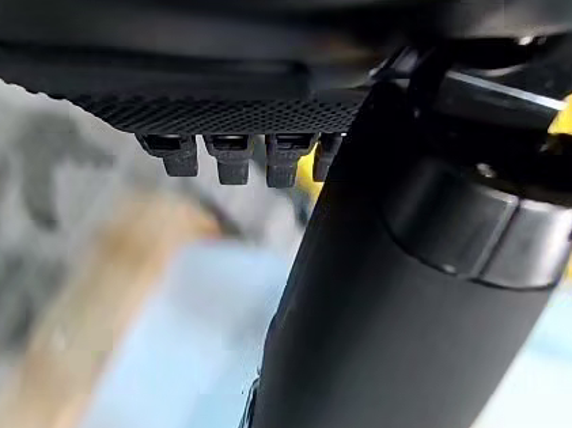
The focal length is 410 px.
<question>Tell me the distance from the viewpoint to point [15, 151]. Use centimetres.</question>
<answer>54.4 centimetres</answer>
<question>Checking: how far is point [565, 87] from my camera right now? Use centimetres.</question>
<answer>5.5 centimetres</answer>
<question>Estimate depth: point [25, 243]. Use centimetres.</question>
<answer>57.8 centimetres</answer>
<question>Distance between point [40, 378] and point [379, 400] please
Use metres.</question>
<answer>0.642 metres</answer>
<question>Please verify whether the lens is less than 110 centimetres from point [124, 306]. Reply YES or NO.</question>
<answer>YES</answer>
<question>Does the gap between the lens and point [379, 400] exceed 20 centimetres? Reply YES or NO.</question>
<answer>NO</answer>
